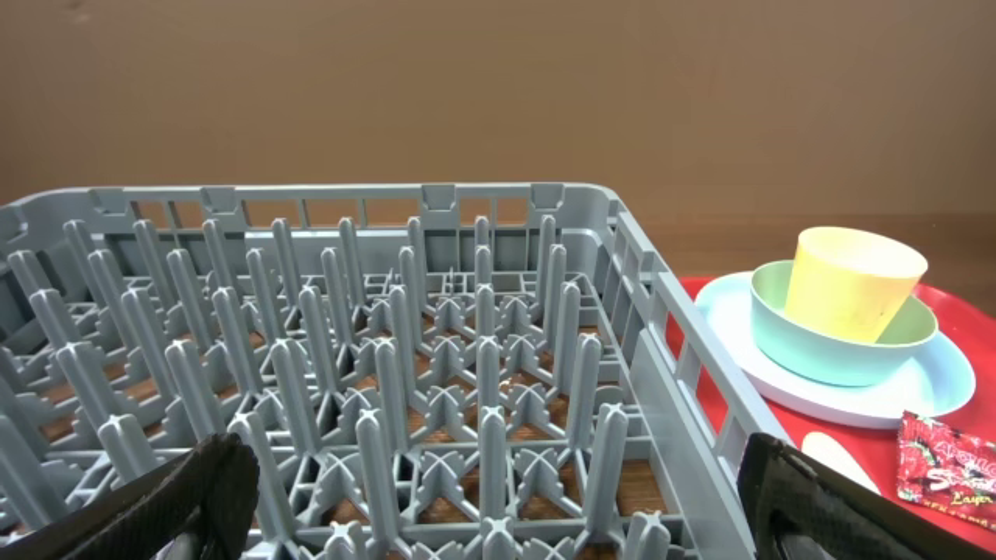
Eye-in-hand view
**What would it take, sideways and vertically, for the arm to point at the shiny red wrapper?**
0.258 m right; 0.147 m down.

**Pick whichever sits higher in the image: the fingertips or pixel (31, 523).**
The fingertips.

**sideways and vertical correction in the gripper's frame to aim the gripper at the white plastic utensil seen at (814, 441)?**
0.197 m right; 0.154 m down.

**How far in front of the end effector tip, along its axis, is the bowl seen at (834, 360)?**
0.208 m.

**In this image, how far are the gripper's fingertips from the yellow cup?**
0.329 m.

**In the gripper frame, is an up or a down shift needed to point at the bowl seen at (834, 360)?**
Down.

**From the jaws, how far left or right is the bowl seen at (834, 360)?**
0.225 m right.

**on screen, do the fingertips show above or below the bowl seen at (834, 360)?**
Below.

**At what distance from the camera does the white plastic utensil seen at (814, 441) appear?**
0.312 m.

